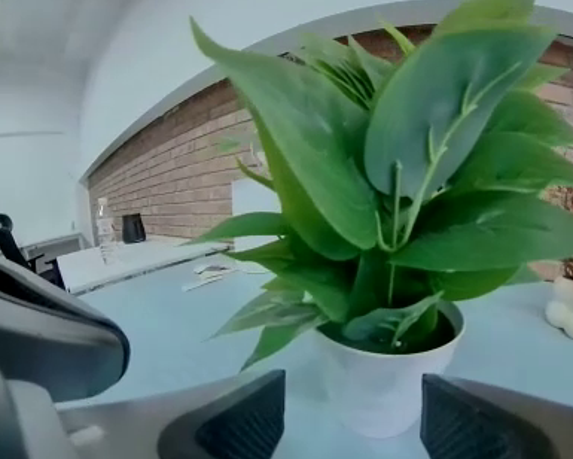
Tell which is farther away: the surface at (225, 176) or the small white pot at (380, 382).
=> The surface at (225, 176) sits farther back.
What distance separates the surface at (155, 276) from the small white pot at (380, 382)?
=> The distance is about 599 mm.
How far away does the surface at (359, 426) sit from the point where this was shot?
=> I'd estimate 114 mm.
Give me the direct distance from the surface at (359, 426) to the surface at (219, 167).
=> Straight line: 968 mm.
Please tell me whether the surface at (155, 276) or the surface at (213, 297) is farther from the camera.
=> the surface at (155, 276)
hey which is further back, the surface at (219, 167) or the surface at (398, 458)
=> the surface at (219, 167)
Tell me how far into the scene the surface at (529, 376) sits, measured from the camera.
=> Looks like 107 mm.
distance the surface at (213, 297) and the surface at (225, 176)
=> Looks like 623 mm.
